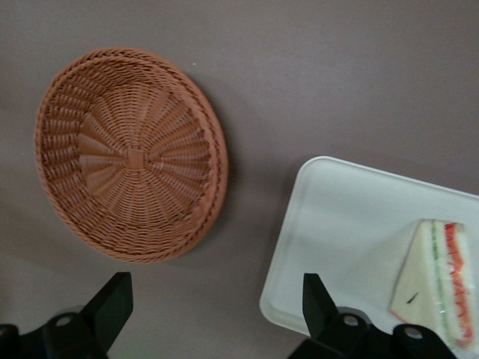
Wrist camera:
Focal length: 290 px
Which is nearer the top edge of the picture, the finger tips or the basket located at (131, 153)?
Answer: the basket located at (131, 153)
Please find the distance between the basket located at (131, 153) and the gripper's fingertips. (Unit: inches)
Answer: 12.8 inches
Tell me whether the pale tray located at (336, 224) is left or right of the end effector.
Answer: right
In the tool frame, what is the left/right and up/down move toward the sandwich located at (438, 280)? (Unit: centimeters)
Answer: 24.3 centimeters to the right; 8.9 centimeters down
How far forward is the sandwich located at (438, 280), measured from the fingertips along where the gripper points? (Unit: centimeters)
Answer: 15.8 centimeters
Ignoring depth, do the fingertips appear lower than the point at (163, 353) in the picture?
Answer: no
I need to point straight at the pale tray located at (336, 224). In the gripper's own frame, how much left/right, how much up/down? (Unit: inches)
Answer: 5.7 inches to the right; 1.7 inches down
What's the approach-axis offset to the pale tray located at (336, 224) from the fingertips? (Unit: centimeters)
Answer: 23.2 centimeters
